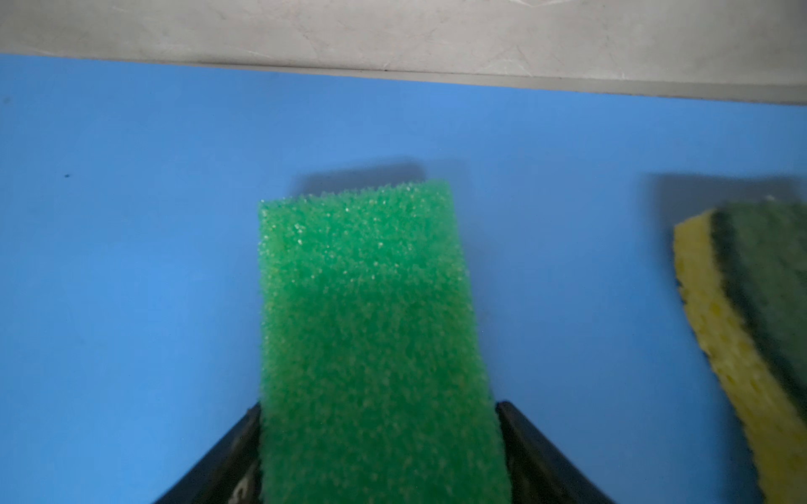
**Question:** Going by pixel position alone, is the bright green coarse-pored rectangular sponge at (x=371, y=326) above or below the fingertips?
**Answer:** The bright green coarse-pored rectangular sponge at (x=371, y=326) appears above the fingertips in the frame.

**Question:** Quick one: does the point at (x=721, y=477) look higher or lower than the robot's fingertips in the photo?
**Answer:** In the photo, the point at (x=721, y=477) appears lower than the robot's fingertips.

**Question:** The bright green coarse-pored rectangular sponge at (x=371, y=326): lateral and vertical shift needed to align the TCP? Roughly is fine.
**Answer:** 0 centimeters left and 3 centimeters up in the end effector's frame.

